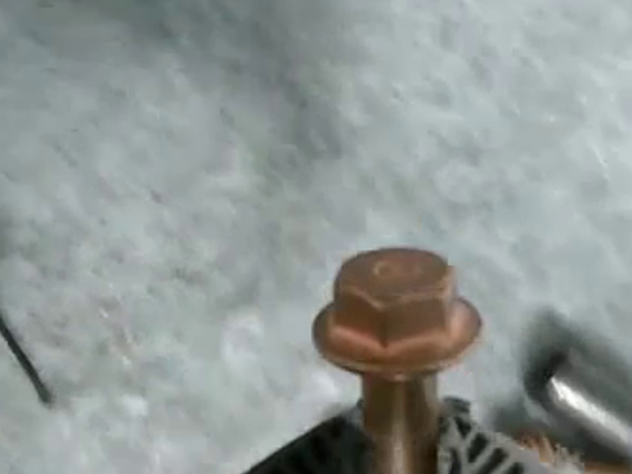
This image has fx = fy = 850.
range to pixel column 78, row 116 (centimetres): 20.0
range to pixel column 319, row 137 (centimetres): 20.7
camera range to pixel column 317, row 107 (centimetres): 20.8
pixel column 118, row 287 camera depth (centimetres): 19.9
